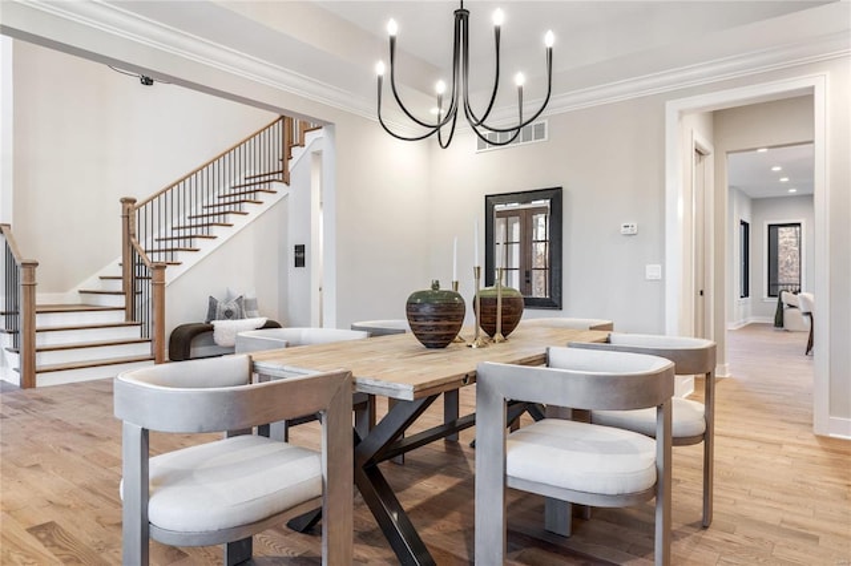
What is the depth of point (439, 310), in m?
2.207
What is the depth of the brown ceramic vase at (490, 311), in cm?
256.8
